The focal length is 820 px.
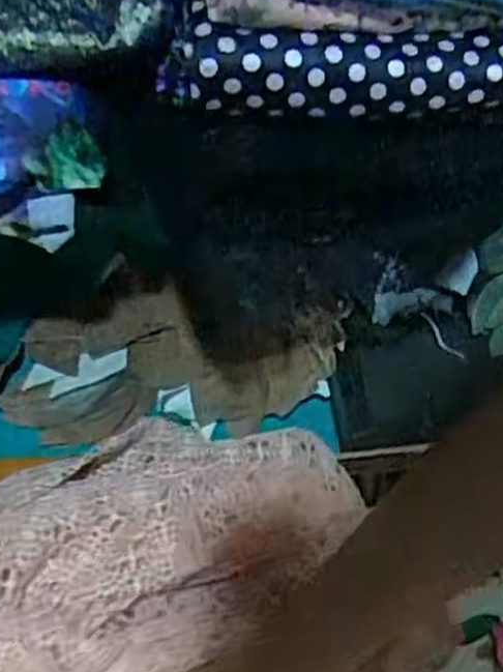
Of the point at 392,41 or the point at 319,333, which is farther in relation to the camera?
the point at 319,333

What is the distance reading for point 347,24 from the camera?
48.5cm

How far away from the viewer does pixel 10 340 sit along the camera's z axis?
2.542 feet

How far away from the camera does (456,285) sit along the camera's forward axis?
77.8cm

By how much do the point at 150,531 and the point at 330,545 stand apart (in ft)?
0.38

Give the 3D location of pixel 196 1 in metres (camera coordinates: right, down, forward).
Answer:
(-0.031, -0.198, 0.501)

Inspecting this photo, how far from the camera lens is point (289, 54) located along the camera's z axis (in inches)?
18.91

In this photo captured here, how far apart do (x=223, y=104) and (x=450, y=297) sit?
0.37m

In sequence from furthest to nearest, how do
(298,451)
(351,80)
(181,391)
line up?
(181,391), (298,451), (351,80)

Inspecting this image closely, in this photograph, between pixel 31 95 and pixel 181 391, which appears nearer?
pixel 31 95

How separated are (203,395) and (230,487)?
265 millimetres

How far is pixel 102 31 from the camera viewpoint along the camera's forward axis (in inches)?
19.91

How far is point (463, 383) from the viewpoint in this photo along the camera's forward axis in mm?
768

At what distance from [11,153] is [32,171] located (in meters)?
0.02

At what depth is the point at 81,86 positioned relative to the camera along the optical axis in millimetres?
532

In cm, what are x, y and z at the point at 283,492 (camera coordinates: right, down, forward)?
(2.0, 9.7, 50.8)

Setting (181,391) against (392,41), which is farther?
(181,391)

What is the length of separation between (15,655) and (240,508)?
0.466 feet

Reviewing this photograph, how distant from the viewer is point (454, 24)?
1.627 feet

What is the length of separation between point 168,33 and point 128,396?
33.8 cm

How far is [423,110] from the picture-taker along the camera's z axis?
50.8cm

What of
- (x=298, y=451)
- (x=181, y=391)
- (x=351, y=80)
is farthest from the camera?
(x=181, y=391)

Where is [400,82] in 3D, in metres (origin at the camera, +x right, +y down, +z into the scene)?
(0.090, -0.152, 0.491)
